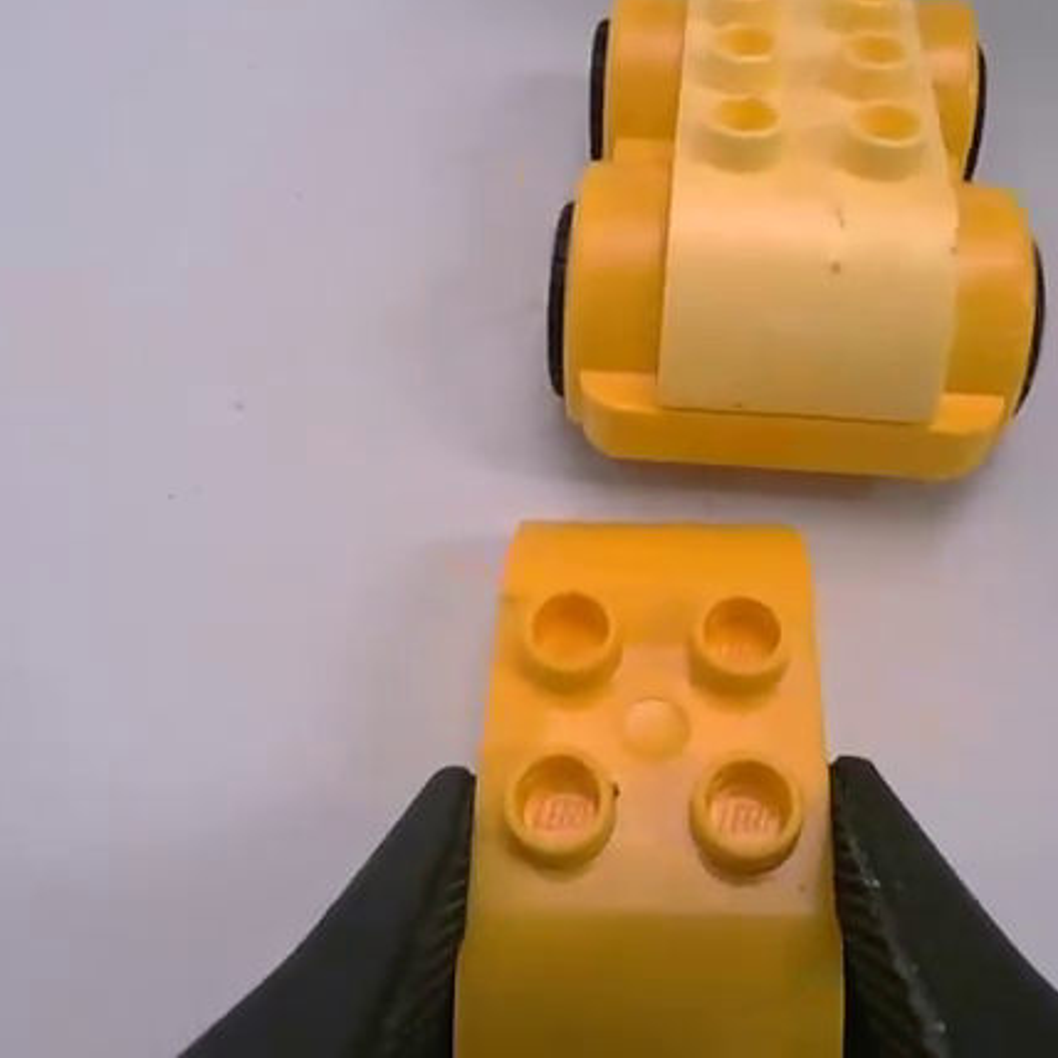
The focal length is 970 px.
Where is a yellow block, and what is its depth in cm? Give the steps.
Pixel: (653, 915)
Edge pixels: (478, 791), (826, 791)
Apparent span = 826 - 478 = 348 px
True span ≈ 3.1 cm
Depth = focal length × true span / apparent span = 970 × 3.1 / 348 = 8.6 cm
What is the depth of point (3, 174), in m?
0.17
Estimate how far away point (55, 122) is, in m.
0.18
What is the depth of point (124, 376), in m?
0.14
